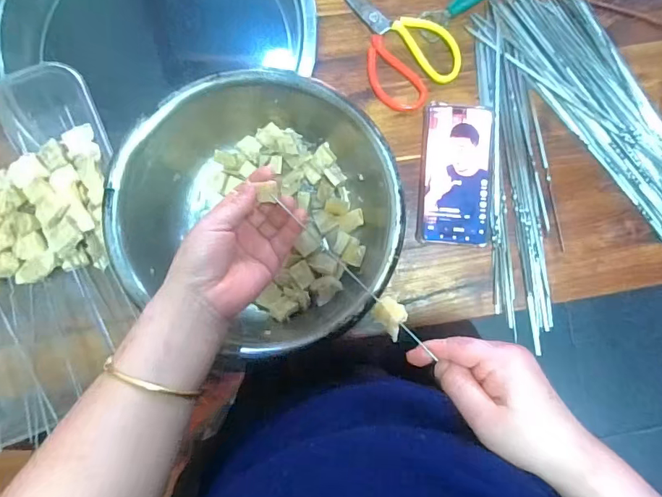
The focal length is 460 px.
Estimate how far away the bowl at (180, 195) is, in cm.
47.0
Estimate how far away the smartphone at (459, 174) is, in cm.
52.6
